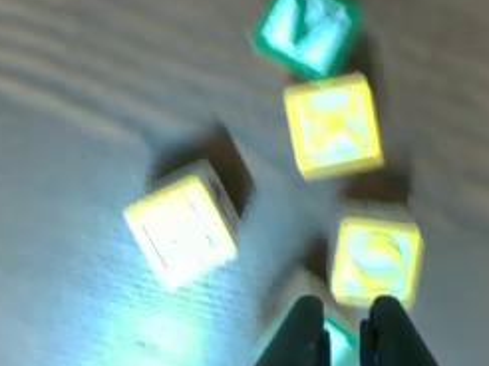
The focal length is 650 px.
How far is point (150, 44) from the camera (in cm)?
25.2
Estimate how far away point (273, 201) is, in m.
0.262
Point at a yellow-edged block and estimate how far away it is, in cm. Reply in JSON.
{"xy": [378, 243], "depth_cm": 23.6}
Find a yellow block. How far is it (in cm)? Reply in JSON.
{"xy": [328, 104], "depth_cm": 22.9}
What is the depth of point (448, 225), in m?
0.269
